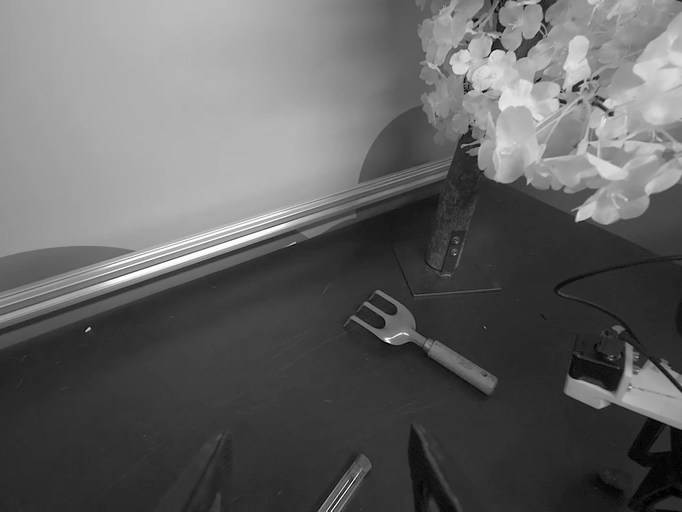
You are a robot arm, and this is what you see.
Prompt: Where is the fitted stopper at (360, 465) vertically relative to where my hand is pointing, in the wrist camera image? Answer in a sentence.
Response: Looking through the wrist camera, the vertical separation between the gripper's forward line and the fitted stopper at (360, 465) is 22.5 centimeters down.

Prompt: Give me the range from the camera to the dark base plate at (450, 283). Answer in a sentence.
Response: Measured from the camera, the dark base plate at (450, 283) is 48.4 centimeters away.

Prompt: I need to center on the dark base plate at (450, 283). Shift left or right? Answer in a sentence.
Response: To bring the tool in line with the dark base plate at (450, 283), nudge it right.

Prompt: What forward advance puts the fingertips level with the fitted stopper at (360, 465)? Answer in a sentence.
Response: In the pointing direction, the distance still to close between the jaws and the fitted stopper at (360, 465) is 12.4 centimeters.

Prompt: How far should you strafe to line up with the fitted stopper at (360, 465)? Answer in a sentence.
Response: The arm's lateral step to align the jaws with the fitted stopper at (360, 465) is 4.0 centimeters right.

